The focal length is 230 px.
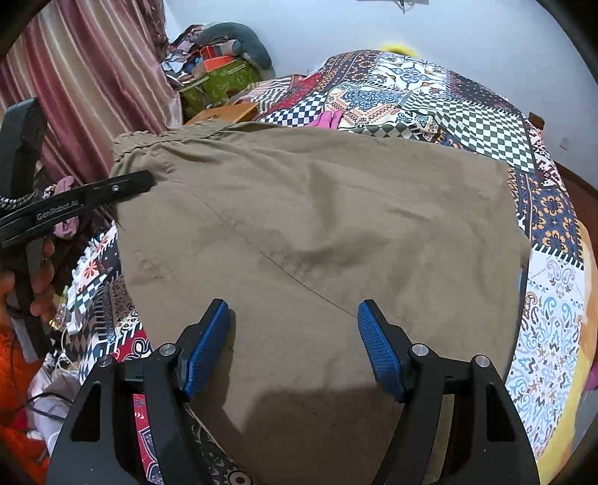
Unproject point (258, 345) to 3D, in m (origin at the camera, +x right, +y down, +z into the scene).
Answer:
(-0.016, 0.047, 0.104)

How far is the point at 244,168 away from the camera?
18.3 centimetres

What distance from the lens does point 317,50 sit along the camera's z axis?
1075mm

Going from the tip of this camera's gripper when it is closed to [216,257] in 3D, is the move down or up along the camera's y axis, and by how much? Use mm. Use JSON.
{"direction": "up", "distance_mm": 30}

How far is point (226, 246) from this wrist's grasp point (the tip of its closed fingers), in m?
0.057

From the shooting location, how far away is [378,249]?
13.3 cm

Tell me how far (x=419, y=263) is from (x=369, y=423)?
3.71 inches

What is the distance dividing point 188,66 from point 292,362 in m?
1.895

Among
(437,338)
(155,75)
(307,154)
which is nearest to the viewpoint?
(437,338)

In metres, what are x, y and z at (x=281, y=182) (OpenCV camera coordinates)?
(-0.008, -0.049, 0.171)

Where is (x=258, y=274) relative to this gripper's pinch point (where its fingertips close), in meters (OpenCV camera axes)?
(-0.020, -0.021, 0.000)

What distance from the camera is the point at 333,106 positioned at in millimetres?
395

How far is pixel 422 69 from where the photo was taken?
412 millimetres

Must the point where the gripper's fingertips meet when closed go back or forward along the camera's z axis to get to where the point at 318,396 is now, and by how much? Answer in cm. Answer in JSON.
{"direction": "back", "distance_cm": 4.1}

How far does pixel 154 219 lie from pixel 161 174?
5.5 cm

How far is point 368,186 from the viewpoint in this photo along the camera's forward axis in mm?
163

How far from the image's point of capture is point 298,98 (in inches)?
19.26

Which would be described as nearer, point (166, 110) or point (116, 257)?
point (116, 257)

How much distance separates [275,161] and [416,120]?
0.766ft

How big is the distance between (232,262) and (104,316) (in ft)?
0.496

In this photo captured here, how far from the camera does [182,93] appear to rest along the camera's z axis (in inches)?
49.95

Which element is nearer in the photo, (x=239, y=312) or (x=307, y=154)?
(x=239, y=312)

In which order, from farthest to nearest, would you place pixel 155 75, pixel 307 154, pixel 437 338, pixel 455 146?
1. pixel 155 75
2. pixel 455 146
3. pixel 307 154
4. pixel 437 338

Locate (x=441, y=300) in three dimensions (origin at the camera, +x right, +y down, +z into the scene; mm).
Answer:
(86, 31, 111)

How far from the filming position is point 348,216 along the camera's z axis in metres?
0.147

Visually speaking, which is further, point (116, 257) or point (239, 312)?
point (116, 257)

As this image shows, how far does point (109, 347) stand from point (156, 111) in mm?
1757
